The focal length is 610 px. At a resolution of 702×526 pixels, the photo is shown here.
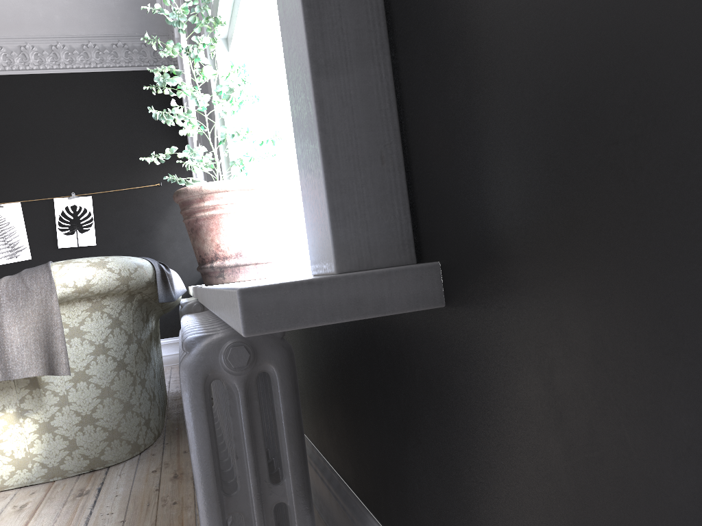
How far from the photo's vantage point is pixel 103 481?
3058 millimetres

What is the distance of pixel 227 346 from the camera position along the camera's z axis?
1270 millimetres

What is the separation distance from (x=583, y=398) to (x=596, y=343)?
0.22 feet

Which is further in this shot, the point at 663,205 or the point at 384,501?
the point at 384,501

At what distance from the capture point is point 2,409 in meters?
3.08

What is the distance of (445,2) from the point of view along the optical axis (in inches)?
30.5

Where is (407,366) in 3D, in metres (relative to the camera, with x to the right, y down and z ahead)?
(0.10, 0.16, 1.08)

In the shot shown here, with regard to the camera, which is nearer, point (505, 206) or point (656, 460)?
point (656, 460)

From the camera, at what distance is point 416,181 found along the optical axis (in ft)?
3.07

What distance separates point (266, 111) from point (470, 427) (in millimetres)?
2034

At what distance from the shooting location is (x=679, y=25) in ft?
1.44

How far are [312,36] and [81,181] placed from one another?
684cm

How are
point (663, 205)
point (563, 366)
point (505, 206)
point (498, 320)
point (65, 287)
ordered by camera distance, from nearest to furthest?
point (663, 205) < point (563, 366) < point (505, 206) < point (498, 320) < point (65, 287)

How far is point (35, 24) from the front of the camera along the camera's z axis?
6.52 meters

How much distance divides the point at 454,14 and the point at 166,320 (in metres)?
6.94

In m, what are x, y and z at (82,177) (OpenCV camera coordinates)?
(-3.09, -1.12, 7.01)

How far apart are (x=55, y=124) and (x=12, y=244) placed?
57.2 inches

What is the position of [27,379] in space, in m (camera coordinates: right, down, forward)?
(-1.66, 0.54, 3.11)

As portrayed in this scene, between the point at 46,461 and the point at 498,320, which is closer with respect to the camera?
the point at 498,320

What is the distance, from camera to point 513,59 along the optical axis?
2.12ft

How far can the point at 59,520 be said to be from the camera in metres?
2.58

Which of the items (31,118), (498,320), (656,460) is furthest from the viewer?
(31,118)

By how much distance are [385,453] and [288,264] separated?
144 cm
